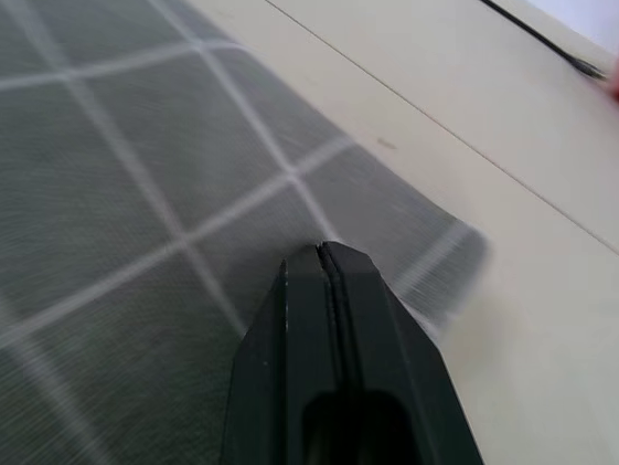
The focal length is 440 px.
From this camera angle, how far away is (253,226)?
0.098 m

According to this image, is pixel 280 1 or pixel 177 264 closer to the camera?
pixel 177 264

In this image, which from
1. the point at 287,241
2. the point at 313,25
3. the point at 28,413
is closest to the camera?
the point at 28,413

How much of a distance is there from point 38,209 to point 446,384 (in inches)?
3.08

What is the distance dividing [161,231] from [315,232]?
0.035 meters

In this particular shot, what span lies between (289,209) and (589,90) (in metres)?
0.323

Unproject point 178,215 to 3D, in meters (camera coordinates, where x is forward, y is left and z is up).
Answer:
(0.092, 0.028, 0.004)

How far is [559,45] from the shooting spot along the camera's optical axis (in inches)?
14.83

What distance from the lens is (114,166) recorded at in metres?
0.091

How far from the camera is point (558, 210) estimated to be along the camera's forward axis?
0.182 m

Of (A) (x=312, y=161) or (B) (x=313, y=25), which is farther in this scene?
(B) (x=313, y=25)

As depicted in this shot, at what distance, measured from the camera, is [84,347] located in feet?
0.239

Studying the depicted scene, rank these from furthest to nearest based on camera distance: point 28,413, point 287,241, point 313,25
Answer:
point 313,25 > point 287,241 > point 28,413

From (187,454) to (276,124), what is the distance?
0.268ft

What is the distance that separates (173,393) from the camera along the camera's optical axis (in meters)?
0.073

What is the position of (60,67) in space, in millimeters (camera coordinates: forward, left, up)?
(97, 57, 38)

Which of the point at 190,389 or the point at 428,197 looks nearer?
the point at 190,389

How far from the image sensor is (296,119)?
12.2cm

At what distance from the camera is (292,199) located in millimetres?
106

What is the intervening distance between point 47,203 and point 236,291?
0.040 m

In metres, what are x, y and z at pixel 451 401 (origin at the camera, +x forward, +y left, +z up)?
(0.058, -0.019, -0.023)

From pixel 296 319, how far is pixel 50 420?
0.042 metres

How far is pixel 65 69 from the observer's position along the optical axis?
0.320 ft
